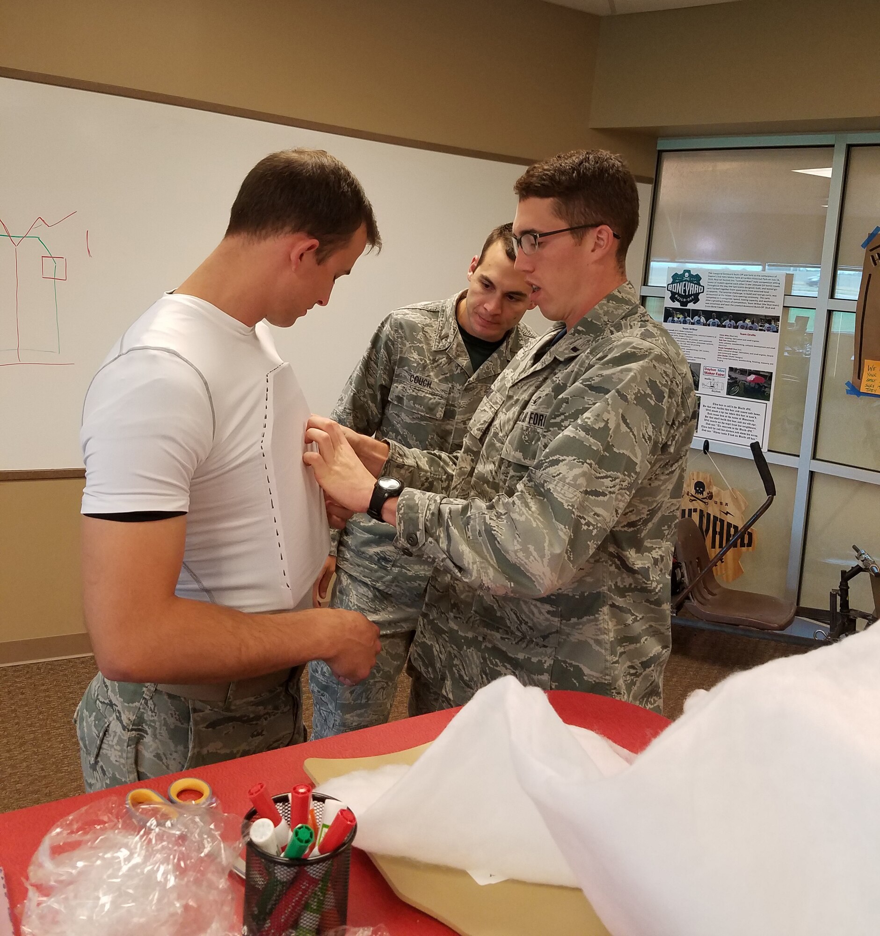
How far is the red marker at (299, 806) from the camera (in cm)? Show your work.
Opposite edges: (301, 783), (300, 824)
True size parallel to the image plane ≈ 3.9 cm
Size in pixels = sqrt((301 - 300)^2 + (824 - 783)^2) = 41 px
Focal length ≈ 840 px
Depth = focal length * true size / size in pixels = 840 * 3.9 / 41 = 79.9 cm
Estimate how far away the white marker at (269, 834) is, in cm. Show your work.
Opposite edges: (249, 835), (289, 835)
True size parallel to the image plane ≈ 3.7 cm
Size in pixels = 289 - 249 = 40 px
Depth = focal length * true size / size in pixels = 840 * 3.7 / 40 = 77.7 cm
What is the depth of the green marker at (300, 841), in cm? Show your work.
Opposite edges: (307, 823), (292, 858)
True size parallel to the image plane ≈ 3.5 cm
Size in pixels = sqrt((307 - 292)^2 + (858 - 823)^2) = 38 px
Depth = focal length * true size / size in pixels = 840 * 3.5 / 38 = 77.4 cm
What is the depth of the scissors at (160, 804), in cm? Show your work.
Opposite edges: (129, 808), (212, 789)
True size parallel to the image plane ≈ 9.9 cm
Size in pixels = sqrt((212 - 129)^2 + (808 - 789)^2) = 85 px
Depth = focal length * true size / size in pixels = 840 * 9.9 / 85 = 97.8 cm
